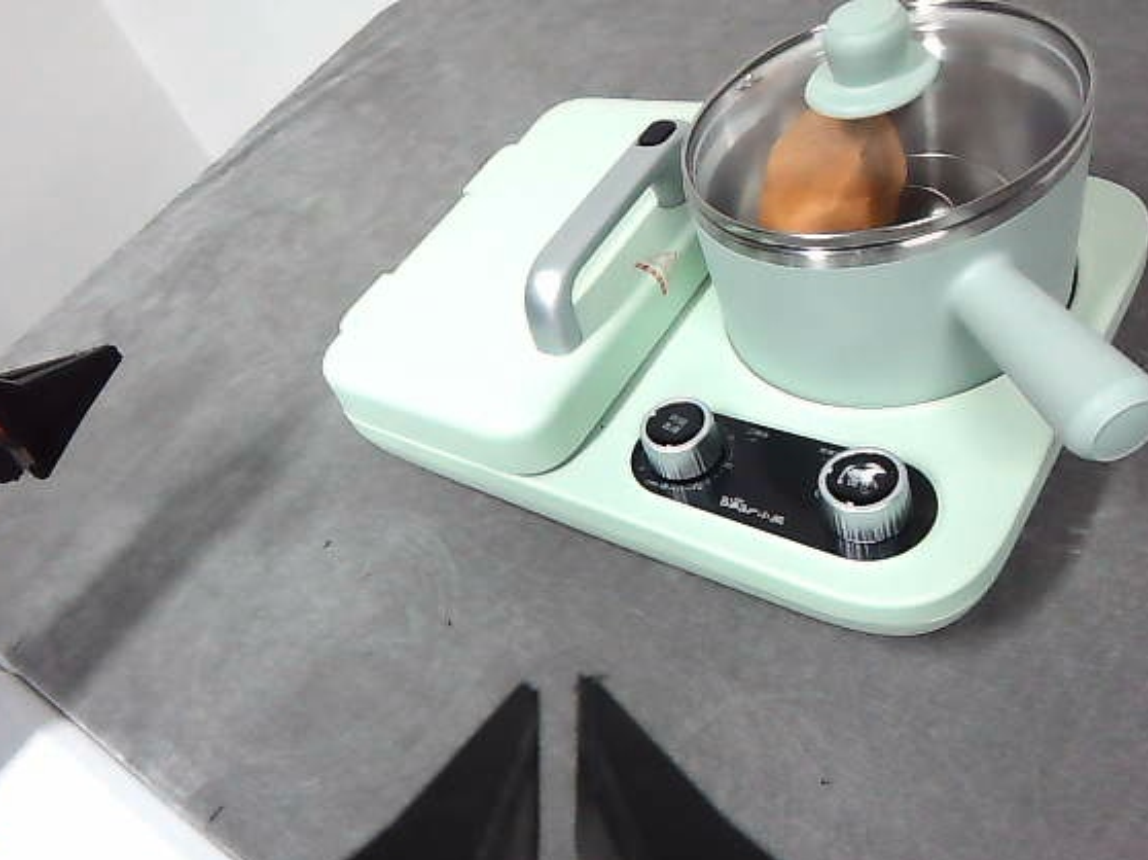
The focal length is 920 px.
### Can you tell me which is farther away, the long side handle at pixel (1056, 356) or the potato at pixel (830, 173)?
The potato.

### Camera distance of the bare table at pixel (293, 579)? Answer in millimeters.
534 mm.

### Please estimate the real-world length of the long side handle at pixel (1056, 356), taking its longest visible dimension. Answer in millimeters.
87 mm.

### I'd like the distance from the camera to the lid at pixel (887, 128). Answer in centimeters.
37.8 cm.

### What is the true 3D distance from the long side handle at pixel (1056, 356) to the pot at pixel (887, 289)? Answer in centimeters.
6.6 cm.

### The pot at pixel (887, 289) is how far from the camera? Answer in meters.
0.347 m.

